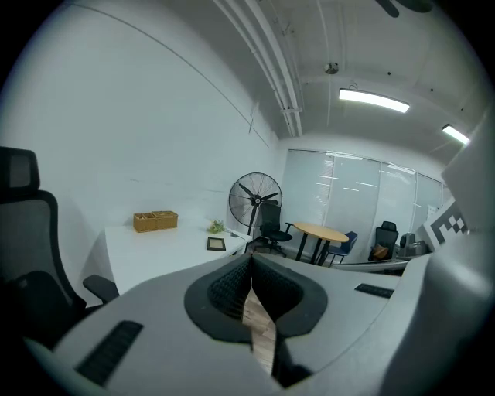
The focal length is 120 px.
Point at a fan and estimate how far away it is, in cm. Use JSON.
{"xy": [253, 190], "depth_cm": 159.7}
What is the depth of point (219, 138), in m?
1.15
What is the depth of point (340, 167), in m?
2.04
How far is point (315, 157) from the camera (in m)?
2.31
